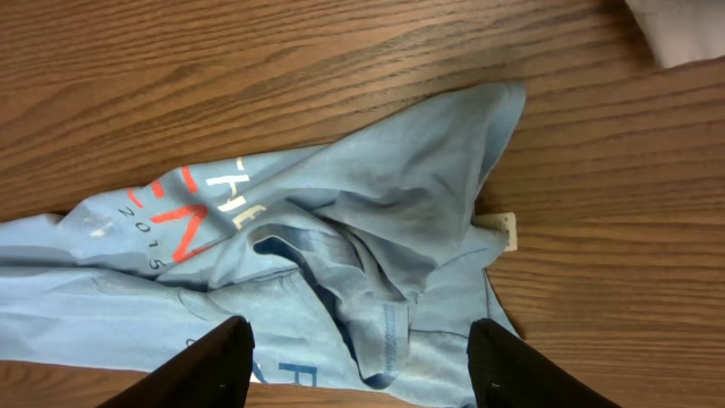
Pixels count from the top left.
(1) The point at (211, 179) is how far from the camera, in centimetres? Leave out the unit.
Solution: 26.1
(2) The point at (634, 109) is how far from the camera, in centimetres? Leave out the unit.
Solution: 19.3
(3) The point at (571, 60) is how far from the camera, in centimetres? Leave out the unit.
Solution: 19.2
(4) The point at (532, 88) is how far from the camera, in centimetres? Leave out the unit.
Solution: 20.1
